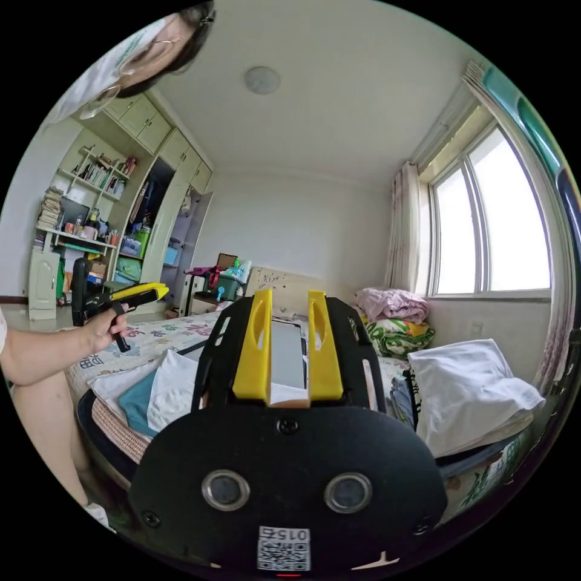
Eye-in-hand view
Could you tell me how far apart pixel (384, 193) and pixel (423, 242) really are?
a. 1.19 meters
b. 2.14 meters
b. 2.14 meters
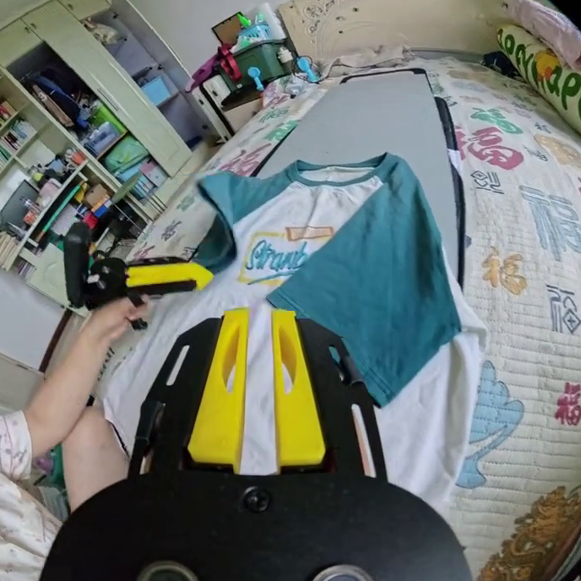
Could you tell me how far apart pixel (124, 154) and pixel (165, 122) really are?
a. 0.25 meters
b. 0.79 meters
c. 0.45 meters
b. 0.79 meters
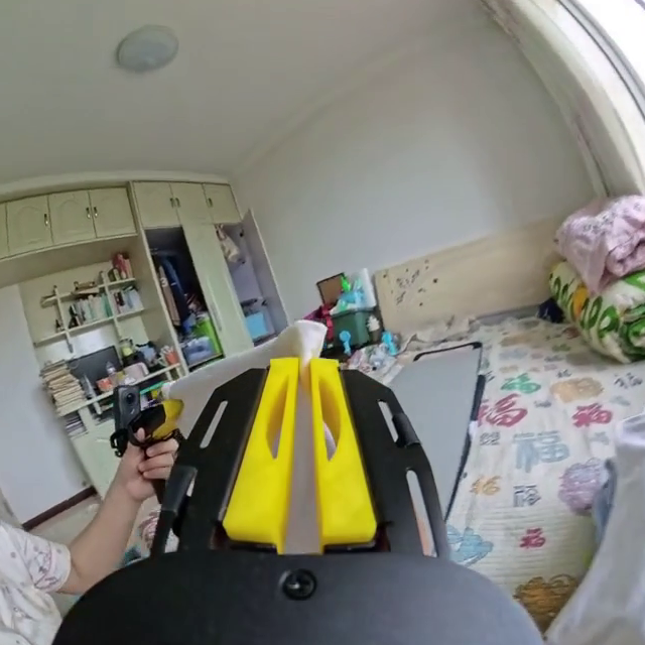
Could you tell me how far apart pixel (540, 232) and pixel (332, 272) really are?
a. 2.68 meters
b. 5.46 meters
a. 2.68 meters
